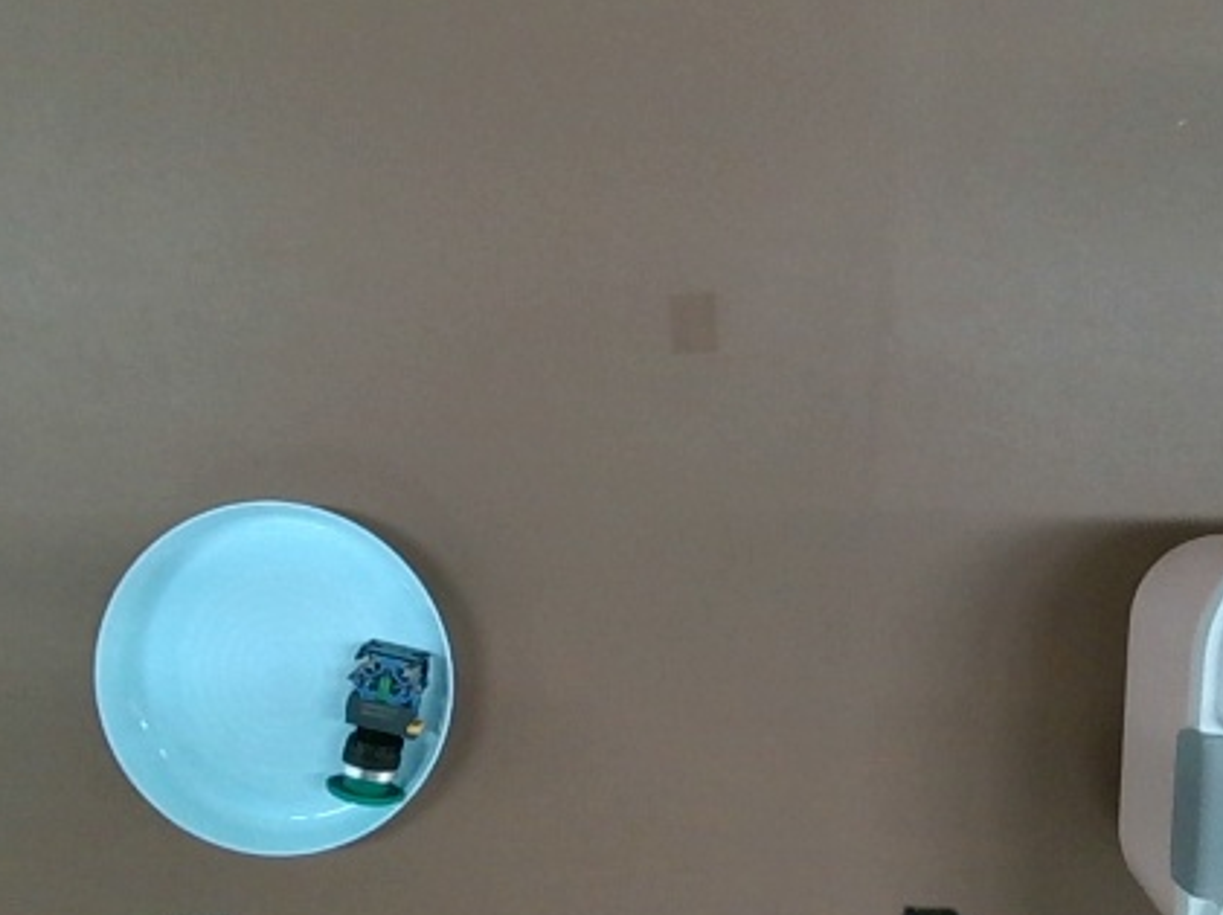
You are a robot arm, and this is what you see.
Q1. I'm curious how wide the light-blue plate is.
A1. About 18.3 centimeters.

Q2. Estimate depth: the light-blue plate.
A2. 58.7 centimeters.

